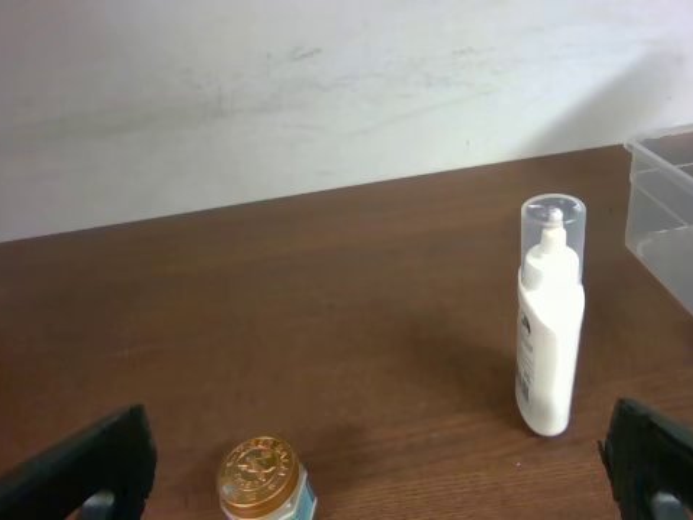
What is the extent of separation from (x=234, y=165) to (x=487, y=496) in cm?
49.9

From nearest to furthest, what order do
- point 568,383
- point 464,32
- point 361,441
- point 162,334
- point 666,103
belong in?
1. point 568,383
2. point 361,441
3. point 162,334
4. point 464,32
5. point 666,103

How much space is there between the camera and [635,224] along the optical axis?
0.38 metres

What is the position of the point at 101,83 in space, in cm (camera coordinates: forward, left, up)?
(56.7, 28.3, 20.6)

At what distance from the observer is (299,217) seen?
1.896 feet

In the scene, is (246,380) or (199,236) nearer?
(246,380)

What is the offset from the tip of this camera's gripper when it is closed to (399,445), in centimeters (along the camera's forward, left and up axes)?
(18.8, -2.6, -7.9)

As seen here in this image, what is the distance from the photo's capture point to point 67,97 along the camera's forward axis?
1.891ft

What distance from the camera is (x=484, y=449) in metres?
0.27

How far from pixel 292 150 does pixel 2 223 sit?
0.40 meters

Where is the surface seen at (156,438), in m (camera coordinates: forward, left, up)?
(0.325, 0.127, -0.121)

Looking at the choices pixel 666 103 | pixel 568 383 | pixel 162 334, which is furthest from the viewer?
pixel 666 103

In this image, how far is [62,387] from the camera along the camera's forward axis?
0.39 metres

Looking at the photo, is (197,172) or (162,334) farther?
(197,172)

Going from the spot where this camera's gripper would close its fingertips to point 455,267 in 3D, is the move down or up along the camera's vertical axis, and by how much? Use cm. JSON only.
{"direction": "up", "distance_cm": 2.7}

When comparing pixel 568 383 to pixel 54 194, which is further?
pixel 54 194

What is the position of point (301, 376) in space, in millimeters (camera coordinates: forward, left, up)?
(349, 33, -86)

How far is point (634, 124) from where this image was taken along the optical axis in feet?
1.92

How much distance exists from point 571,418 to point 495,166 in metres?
0.40

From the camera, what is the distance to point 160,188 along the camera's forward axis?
0.64m

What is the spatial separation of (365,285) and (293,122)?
0.863 feet

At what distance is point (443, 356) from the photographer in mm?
339

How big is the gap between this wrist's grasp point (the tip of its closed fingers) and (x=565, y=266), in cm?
15.8

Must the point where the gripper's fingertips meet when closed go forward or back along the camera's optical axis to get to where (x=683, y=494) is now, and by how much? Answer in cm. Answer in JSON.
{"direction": "back", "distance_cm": 2.6}

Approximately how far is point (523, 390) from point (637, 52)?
499 mm

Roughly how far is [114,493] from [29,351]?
432 millimetres

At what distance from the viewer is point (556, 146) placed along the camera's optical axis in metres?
0.60
